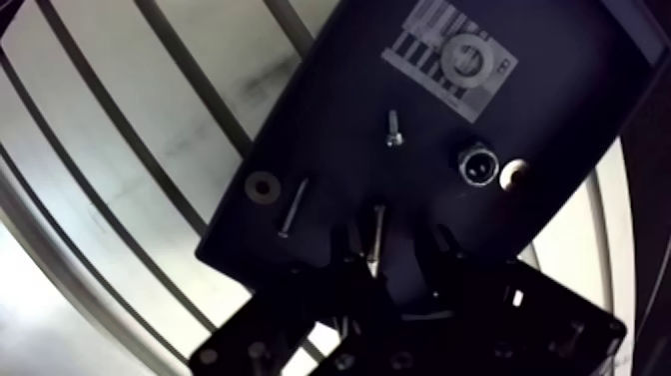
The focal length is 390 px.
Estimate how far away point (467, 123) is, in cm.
15.8
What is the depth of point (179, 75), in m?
0.164
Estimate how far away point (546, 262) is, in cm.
19.5
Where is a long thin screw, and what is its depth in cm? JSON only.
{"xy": [283, 233], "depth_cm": 18.1}
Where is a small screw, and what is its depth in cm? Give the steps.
Location: (394, 137)
Edges: (395, 111), (395, 146)
Span in the image = 146 - 111 = 35 px
Real span ≈ 1.5 cm
Distance = focal length · real span / span in the image = 390 · 1.5 / 35 = 16.7 cm
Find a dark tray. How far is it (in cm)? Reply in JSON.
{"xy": [553, 118], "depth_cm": 15.3}
